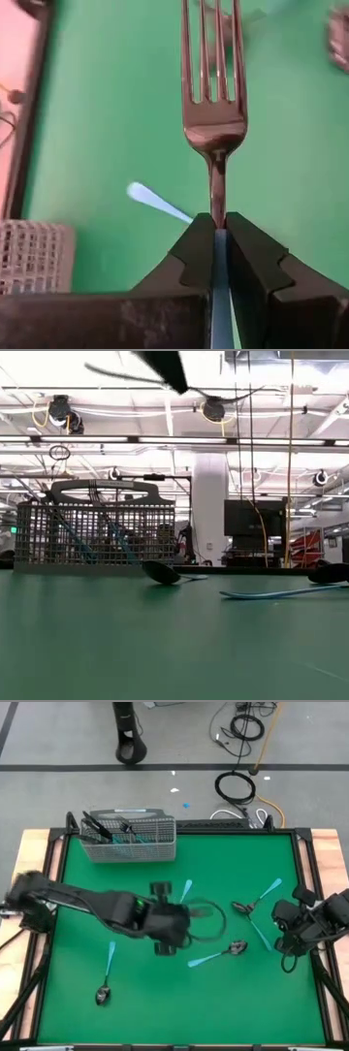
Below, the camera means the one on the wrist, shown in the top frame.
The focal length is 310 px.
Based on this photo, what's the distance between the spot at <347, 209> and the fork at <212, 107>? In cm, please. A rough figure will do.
The segment joining the spot at <347, 209> and the fork at <212, 107> has a length of 23 cm.
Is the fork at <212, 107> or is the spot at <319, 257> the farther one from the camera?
Comparing the fork at <212, 107> with the spot at <319, 257>, the object at greater depth is the spot at <319, 257>.
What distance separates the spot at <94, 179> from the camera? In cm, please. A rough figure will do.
The estimated depth of the spot at <94, 179> from the camera is 42 cm.
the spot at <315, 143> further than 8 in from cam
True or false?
true
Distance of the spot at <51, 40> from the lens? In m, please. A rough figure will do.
The range from the camera to the spot at <51, 40> is 0.53 m.
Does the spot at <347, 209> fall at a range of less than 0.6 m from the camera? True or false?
true
